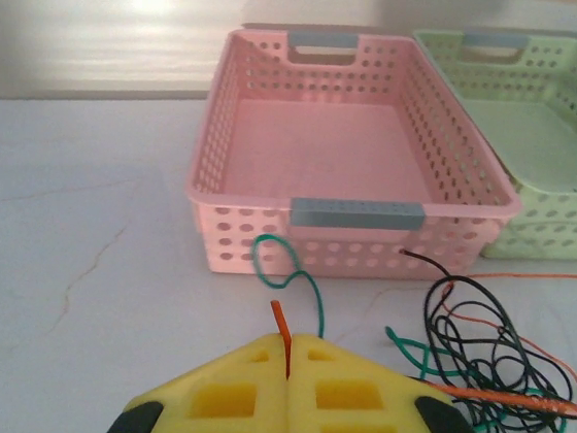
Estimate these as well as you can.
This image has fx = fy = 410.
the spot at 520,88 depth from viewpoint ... 50.6 centimeters
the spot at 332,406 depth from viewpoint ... 7.2 centimeters
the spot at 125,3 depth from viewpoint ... 44.4 centimeters
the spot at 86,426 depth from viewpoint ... 22.1 centimeters
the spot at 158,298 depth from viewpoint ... 28.3 centimeters
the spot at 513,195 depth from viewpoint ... 25.4 centimeters
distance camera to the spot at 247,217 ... 25.0 centimeters
